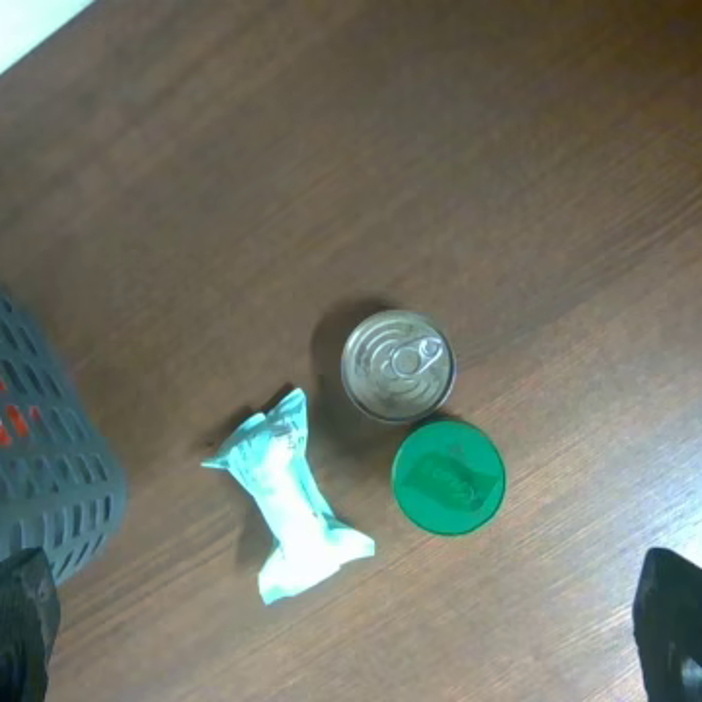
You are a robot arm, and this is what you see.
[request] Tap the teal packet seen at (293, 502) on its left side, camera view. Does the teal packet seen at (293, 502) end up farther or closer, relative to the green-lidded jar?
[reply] Closer.
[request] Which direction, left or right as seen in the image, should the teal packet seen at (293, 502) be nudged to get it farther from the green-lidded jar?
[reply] Left.
